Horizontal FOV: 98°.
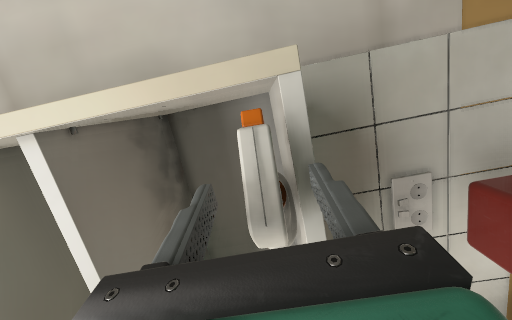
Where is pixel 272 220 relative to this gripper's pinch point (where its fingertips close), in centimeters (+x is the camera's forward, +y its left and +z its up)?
(-2.5, -0.6, -1.9)

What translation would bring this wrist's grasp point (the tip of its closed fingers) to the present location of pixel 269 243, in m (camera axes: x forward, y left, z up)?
(-0.009, -0.005, -0.039)

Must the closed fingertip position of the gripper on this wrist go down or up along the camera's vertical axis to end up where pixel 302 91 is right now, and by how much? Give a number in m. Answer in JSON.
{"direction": "up", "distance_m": 0.070}

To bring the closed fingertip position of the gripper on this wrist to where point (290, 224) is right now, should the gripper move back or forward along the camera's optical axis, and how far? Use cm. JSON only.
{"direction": "forward", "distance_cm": 9.7}

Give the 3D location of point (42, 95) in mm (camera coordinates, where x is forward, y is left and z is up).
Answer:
(490, 469, 142)

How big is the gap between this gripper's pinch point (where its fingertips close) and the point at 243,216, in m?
0.375

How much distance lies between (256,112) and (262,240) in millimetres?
88

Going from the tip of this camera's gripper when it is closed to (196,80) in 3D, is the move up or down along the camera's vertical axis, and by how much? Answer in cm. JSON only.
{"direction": "up", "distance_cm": 7.9}

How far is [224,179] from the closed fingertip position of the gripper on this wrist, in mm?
344

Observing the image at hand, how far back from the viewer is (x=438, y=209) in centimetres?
52.1

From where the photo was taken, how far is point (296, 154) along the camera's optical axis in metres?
0.180

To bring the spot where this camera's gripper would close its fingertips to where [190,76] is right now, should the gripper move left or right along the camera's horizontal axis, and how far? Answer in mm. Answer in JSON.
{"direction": "left", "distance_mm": 53}

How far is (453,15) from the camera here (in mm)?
426

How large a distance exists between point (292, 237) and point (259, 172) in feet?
0.533

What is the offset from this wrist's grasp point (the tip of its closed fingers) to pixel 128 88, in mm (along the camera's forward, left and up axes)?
(8, 102, 74)

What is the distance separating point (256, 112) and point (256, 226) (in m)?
0.079

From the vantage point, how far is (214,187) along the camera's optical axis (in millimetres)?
504

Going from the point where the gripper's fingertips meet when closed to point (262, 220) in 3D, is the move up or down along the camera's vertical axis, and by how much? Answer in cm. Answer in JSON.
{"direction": "down", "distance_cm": 1.9}

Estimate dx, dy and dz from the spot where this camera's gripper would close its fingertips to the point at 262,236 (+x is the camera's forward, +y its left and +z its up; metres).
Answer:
(-0.021, 0.000, -0.030)

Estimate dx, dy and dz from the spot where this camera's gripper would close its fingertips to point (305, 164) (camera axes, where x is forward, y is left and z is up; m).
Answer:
(0.018, -0.036, 0.015)
